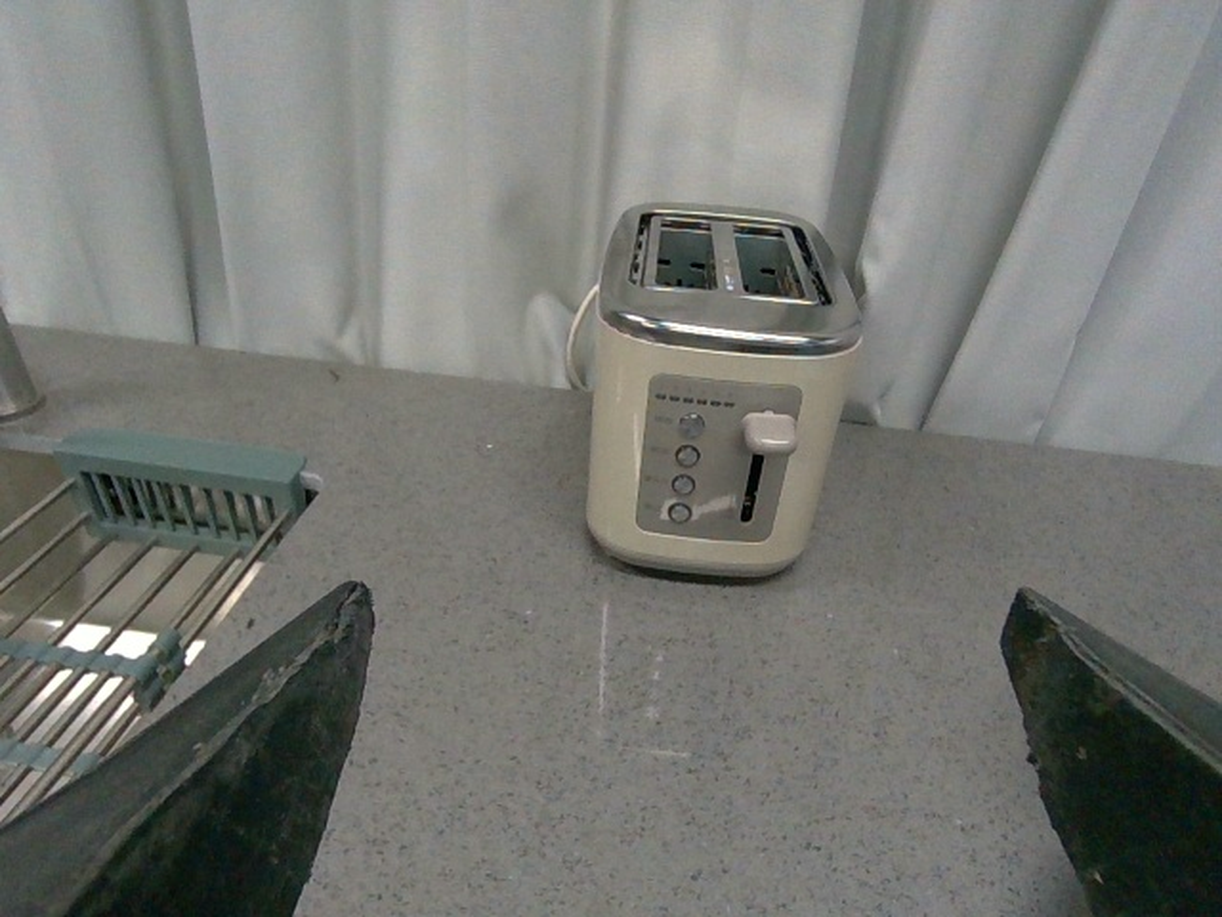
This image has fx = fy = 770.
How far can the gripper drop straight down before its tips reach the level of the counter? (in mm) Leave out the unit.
265
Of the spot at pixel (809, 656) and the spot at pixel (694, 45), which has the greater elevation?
spot at pixel (694, 45)
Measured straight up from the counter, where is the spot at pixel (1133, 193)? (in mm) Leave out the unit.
222
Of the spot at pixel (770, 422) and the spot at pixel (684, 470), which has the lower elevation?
spot at pixel (684, 470)
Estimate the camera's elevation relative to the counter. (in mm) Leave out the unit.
336
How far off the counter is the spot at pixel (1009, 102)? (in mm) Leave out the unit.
272
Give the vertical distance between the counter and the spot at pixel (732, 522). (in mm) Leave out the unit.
59
